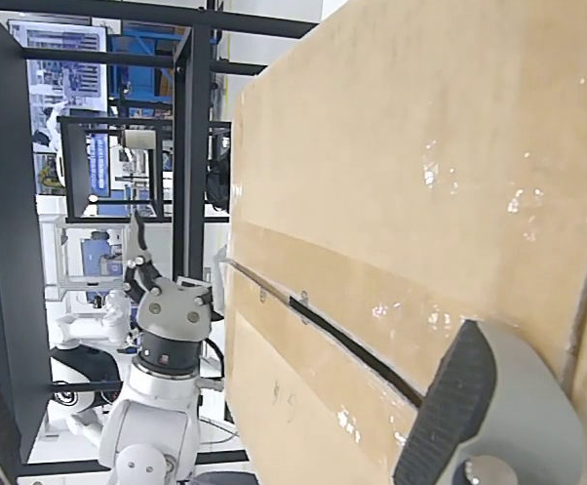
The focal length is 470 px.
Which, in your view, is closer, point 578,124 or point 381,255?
point 578,124

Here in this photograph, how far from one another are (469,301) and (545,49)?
0.052 m

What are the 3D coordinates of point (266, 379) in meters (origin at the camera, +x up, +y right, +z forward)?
(-0.083, -0.015, 0.272)

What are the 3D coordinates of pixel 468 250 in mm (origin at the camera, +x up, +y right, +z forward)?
(-3, 40, 111)

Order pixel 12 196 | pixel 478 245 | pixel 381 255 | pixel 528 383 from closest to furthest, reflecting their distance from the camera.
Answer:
pixel 528 383
pixel 478 245
pixel 381 255
pixel 12 196

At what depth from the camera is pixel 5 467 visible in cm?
8.1

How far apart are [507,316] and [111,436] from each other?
1.491 ft

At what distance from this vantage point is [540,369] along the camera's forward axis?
8.5 cm

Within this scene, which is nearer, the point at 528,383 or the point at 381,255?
the point at 528,383

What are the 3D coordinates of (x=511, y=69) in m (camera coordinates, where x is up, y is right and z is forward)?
(0.033, 0.043, 0.100)

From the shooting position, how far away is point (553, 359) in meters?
0.087

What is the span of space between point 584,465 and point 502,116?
68mm

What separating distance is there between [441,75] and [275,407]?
0.193 meters

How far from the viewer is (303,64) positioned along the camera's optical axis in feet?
0.706

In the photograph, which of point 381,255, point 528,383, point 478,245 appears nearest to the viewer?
point 528,383

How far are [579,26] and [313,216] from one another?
126mm

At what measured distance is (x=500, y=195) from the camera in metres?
0.102

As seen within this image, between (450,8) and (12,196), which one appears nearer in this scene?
(450,8)

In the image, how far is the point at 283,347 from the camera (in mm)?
244

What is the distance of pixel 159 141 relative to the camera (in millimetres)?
1534

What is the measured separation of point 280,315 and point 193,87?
556mm

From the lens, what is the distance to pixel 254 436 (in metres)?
0.291

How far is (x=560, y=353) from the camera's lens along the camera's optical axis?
0.282ft
